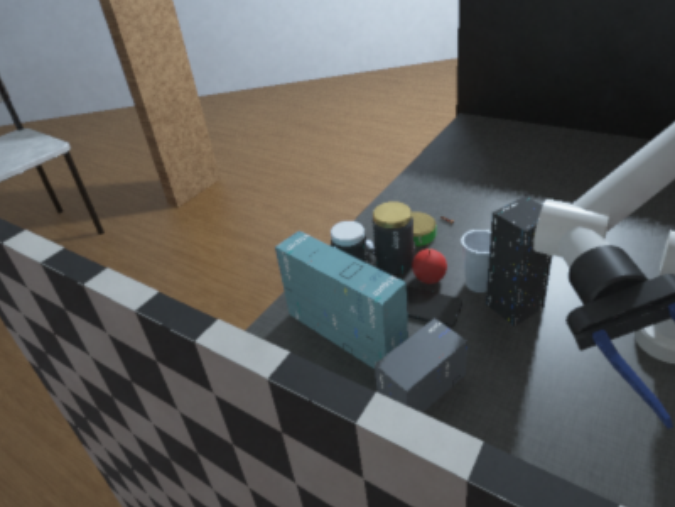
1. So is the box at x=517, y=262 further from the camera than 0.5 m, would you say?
yes
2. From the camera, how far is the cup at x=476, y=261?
0.889 m
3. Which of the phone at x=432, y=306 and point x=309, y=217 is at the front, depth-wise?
the phone at x=432, y=306
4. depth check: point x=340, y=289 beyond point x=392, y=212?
no
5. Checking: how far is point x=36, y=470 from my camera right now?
1.490 m
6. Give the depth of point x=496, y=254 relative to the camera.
0.828 m
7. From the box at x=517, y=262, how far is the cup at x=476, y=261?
0.103 m
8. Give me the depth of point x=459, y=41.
1.428 m
